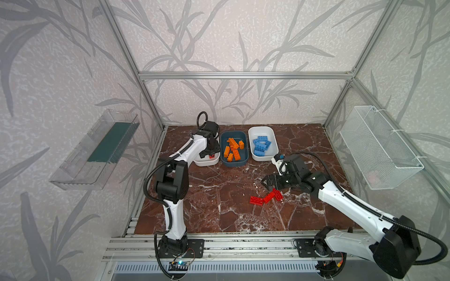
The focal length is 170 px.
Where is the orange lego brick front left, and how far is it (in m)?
(237, 155), 1.044 m
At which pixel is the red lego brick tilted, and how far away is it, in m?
(267, 199), 0.874 m
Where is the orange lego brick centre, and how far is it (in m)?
(229, 159), 1.025 m
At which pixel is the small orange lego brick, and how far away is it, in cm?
(241, 144), 107.0 cm
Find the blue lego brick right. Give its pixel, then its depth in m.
(255, 141), 1.109 m
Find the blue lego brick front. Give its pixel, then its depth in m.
(267, 143), 1.091 m
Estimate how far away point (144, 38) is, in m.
0.831
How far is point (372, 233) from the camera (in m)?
0.439
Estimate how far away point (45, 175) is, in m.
0.519
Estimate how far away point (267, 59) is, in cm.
92.0
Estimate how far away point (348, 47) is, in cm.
87.0
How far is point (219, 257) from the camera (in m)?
0.739
